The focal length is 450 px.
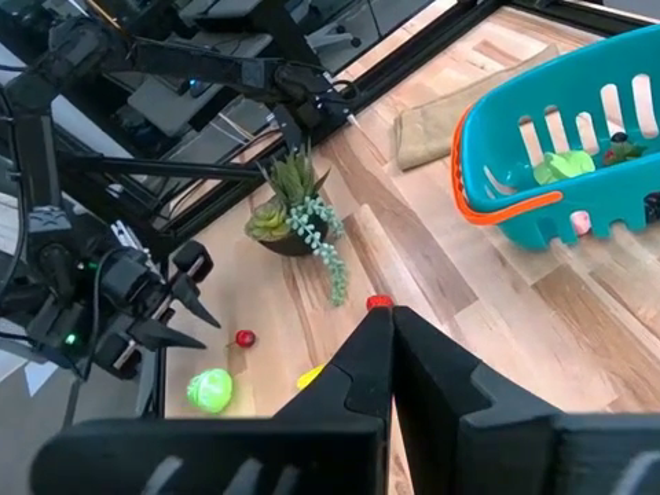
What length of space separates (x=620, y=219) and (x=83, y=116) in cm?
364.9

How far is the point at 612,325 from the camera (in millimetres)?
338

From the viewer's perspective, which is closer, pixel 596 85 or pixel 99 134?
pixel 596 85

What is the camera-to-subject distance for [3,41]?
3.013 meters

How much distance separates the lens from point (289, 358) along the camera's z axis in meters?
0.510

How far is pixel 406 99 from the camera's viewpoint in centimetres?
69.6

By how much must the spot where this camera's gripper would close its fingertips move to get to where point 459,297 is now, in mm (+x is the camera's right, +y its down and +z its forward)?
(111, 31, 322)

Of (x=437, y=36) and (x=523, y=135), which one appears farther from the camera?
(x=437, y=36)

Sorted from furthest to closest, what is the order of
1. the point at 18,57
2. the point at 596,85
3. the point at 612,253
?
the point at 18,57, the point at 596,85, the point at 612,253

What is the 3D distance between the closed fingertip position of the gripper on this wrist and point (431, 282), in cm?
36.4

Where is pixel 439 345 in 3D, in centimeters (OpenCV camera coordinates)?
(2.0, 1.8, 8.1)

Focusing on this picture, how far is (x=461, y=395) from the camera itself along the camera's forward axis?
0.207ft

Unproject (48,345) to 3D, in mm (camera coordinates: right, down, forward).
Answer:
(-316, 111, 515)

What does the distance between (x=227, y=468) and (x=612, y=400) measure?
35.7cm

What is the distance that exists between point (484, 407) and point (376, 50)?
0.876 meters

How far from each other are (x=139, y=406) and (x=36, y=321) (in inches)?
6.56

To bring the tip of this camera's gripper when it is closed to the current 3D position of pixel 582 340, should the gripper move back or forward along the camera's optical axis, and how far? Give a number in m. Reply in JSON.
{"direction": "forward", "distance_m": 0.236}

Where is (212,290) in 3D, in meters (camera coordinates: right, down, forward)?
(-0.174, 0.065, 0.676)

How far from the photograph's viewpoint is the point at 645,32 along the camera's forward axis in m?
0.363

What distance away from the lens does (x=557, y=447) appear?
0.114 ft

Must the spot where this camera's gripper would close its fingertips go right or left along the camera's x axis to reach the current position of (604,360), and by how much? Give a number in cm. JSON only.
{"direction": "right", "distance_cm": 19.2}

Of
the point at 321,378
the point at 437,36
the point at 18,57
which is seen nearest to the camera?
the point at 321,378

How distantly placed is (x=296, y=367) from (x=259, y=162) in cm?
42.4

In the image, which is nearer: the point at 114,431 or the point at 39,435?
the point at 114,431

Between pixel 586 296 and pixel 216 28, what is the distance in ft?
4.148

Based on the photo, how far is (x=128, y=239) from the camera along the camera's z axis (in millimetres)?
760

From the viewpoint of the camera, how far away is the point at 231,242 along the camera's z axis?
0.727m
